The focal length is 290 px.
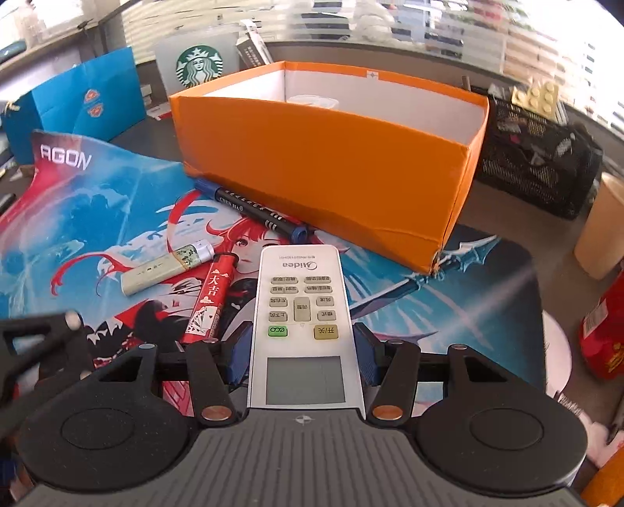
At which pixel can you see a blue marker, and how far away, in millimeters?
(250, 209), 255 millimeters

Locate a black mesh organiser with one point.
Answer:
(535, 164)

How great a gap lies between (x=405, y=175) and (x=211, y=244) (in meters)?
0.155

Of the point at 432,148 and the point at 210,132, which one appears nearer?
the point at 432,148

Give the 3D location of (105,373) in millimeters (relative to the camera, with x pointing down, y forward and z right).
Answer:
(33, 65, -56)

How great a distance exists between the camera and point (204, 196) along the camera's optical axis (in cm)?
29.6

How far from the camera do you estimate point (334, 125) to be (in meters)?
0.172

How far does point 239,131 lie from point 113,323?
0.185 metres

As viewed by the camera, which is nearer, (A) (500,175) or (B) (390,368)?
(B) (390,368)

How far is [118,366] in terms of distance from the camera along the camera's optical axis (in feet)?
0.230

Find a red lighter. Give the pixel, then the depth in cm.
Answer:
(213, 301), 18.8 cm

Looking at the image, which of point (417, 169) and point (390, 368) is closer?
point (390, 368)

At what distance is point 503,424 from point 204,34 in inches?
18.60

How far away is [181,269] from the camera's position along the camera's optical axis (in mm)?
215

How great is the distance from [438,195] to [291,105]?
0.113 metres

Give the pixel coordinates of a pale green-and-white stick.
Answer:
(168, 268)

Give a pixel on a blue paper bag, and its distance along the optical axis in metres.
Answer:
[86, 98], 0.401 metres

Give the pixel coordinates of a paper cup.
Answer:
[603, 231]

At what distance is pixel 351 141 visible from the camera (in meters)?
0.173

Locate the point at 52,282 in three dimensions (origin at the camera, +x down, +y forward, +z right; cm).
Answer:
(2.4, 21.9, -25.5)

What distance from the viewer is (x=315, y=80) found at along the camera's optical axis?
13.87 inches

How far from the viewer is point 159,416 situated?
0.051 m

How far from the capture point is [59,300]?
202 mm
